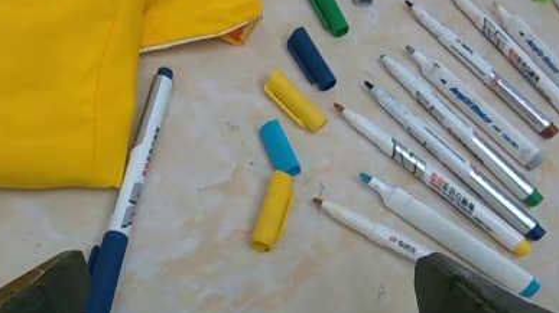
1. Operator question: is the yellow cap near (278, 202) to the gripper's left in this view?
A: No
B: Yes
A: No
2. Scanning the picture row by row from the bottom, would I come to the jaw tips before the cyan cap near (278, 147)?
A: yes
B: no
A: yes
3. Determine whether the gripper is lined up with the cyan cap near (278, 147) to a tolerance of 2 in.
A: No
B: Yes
A: No
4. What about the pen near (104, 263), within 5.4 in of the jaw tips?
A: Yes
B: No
A: Yes
